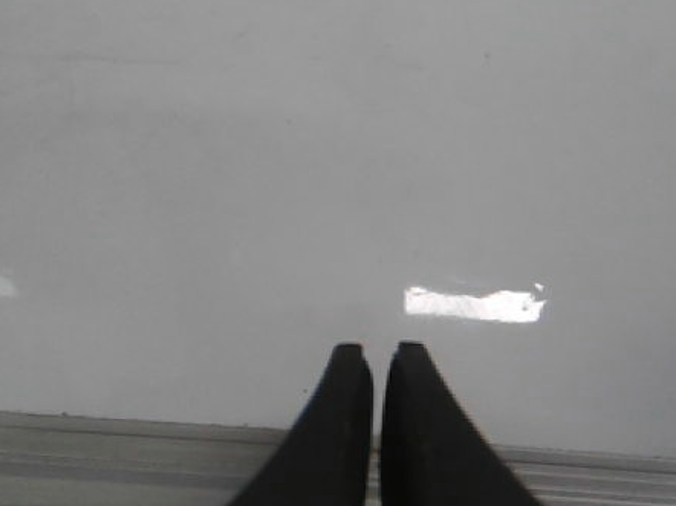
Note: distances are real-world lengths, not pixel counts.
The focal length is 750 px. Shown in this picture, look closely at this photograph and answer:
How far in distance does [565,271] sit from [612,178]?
0.023 metres

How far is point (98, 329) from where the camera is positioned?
0.536 ft

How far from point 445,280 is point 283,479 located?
9.1 cm

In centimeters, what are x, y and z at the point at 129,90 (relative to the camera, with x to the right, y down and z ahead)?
(-4.4, -3.5, 16.2)

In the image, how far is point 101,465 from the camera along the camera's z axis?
6.33 inches

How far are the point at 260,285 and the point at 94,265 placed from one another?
0.115 feet

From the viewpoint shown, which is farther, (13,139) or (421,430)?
(13,139)

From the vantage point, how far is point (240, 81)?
16.5cm

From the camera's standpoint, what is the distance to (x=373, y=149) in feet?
0.539

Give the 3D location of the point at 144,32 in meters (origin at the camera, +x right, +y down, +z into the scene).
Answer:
(-0.042, -0.047, 0.162)

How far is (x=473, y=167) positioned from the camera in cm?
16.1

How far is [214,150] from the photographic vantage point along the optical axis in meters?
0.162

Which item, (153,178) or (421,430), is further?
(153,178)

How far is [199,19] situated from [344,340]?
0.077 meters

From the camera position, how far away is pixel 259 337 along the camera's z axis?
0.163m

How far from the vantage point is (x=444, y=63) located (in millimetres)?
164

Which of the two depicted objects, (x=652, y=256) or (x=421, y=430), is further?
(x=652, y=256)

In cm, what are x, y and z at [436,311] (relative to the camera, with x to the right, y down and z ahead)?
(2.1, 1.2, 16.3)

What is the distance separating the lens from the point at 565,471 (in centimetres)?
16.3

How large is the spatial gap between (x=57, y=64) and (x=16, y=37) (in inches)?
0.41
